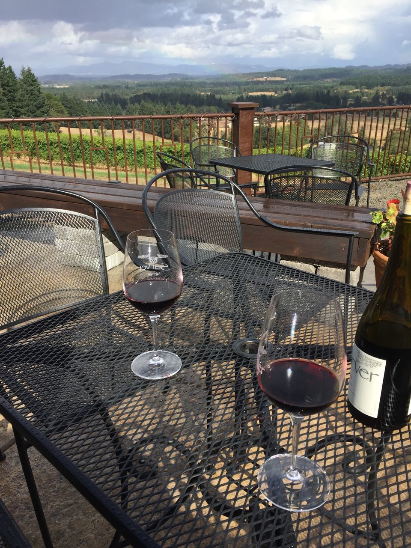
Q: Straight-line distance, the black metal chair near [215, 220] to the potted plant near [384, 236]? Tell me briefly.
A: About 0.71m.
